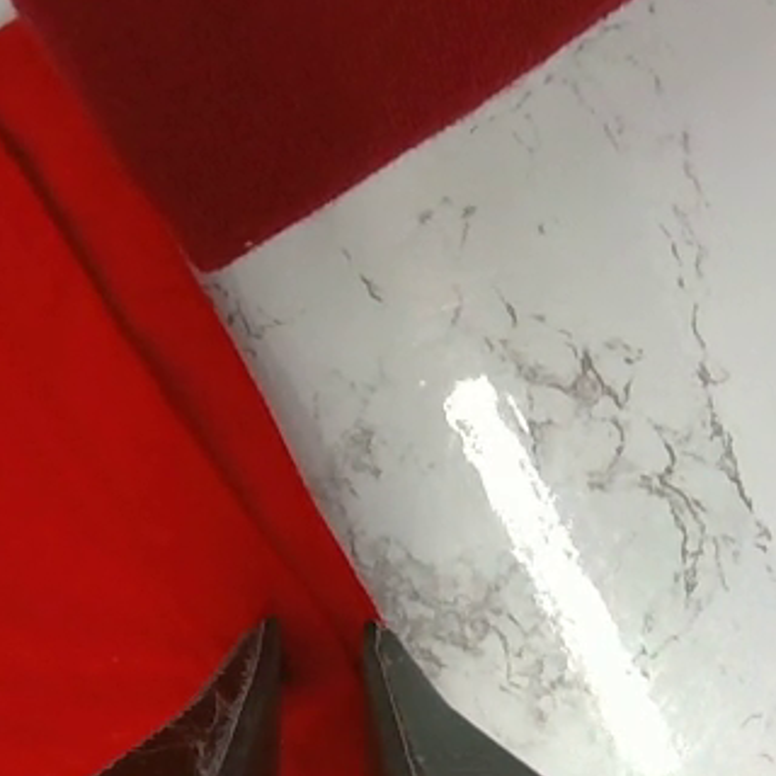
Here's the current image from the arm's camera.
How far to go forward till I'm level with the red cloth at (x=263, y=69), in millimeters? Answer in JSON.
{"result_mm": 14}
